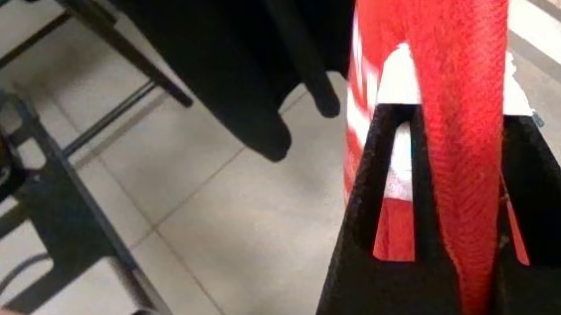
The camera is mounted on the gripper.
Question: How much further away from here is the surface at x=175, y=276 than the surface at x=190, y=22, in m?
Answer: 0.76 m

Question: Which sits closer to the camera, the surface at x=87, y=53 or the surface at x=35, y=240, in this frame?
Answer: the surface at x=35, y=240

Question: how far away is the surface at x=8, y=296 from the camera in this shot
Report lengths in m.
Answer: 0.56 m

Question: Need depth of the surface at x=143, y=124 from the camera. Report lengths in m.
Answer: 1.63 m

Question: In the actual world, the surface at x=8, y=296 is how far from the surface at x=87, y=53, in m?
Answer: 1.31 m

